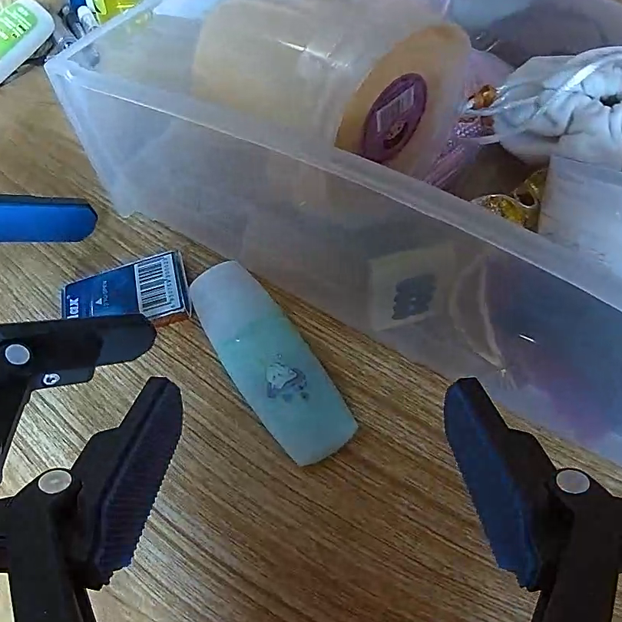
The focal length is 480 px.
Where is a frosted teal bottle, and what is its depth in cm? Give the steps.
Position in the image: (269, 362)
Edge pixels: (235, 386), (302, 338)
Size in pixels = sqrt((302 - 235)**2 + (386 - 338)**2) = 82 px
Physical size ~ 2.4 cm
Depth = focal length * physical size / size in pixels = 480 * 2.4 / 82 = 14.0 cm
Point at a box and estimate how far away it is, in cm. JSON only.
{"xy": [414, 266], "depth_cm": 11.1}
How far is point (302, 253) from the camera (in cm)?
13.9
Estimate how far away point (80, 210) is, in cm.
16.8
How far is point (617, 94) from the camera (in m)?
0.125
